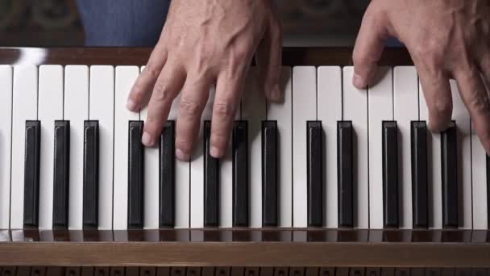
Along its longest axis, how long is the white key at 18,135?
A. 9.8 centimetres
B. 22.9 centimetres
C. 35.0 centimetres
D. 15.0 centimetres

D

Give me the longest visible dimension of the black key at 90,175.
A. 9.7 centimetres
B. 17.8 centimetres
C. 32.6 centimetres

A

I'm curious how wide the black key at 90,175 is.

1.3 centimetres

